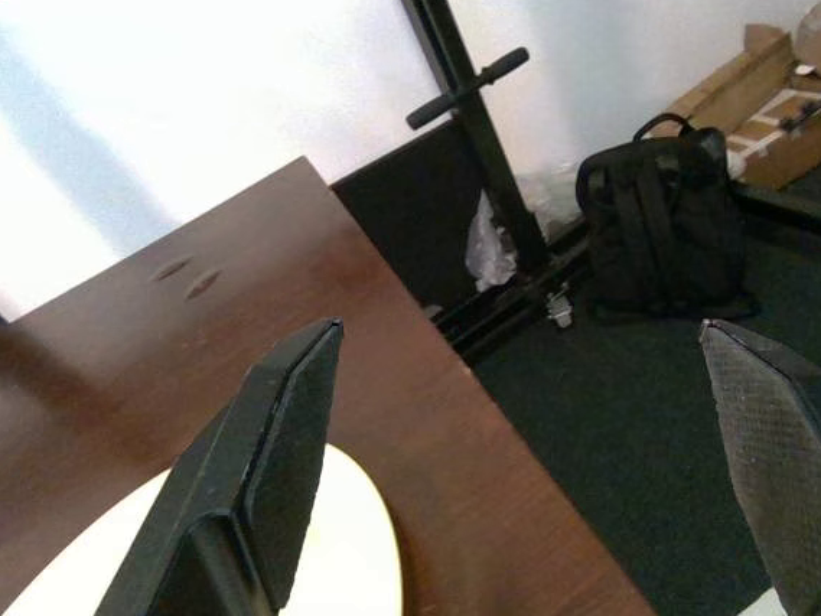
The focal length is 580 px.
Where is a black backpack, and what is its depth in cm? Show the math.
Position in the image: (665, 241)
Edge pixels: (589, 231), (737, 210)
Apparent span = sqrt((737 - 589)^2 + (231 - 210)^2) = 149 px
Real span: about 26.0 cm
Depth = focal length * real span / apparent span = 580 * 26.0 / 149 = 101.2 cm
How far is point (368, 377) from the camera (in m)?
0.289
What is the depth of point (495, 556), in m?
0.185
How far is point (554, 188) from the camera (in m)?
1.239
